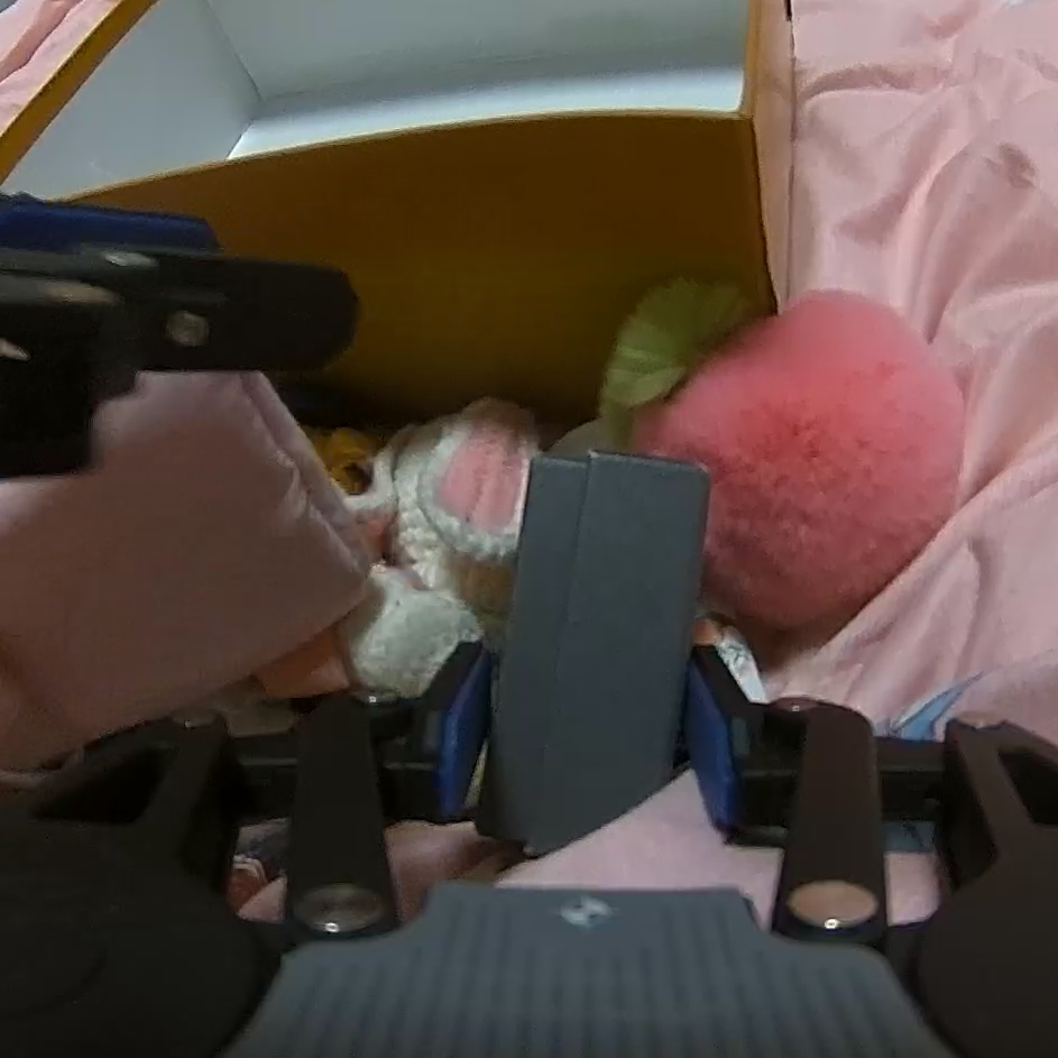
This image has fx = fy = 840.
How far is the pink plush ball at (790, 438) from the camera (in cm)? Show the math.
Actual size: about 6.6 cm
Endpoints: (720, 353), (899, 572)
Apparent size = sqrt((899 - 720)^2 + (572 - 353)^2) = 283 px
Depth = focal length * actual size / apparent size = 840 * 6.6 / 283 = 19.6 cm
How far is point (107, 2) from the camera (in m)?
0.459
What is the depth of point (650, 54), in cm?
36.1
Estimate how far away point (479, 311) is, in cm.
22.5
